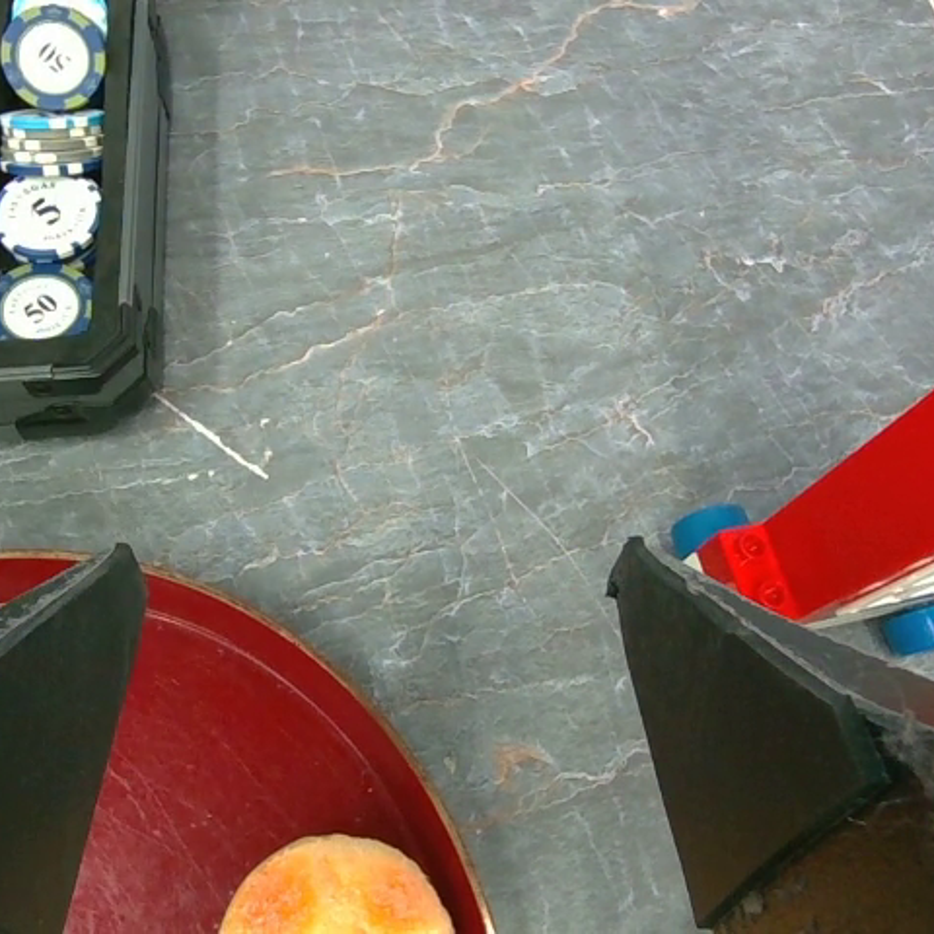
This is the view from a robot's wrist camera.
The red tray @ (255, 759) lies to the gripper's left.
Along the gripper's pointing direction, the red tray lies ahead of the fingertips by 17 mm.
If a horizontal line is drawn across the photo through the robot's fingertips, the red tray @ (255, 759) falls below it.
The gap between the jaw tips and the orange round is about 124 mm.
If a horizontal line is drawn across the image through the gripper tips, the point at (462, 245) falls above it.
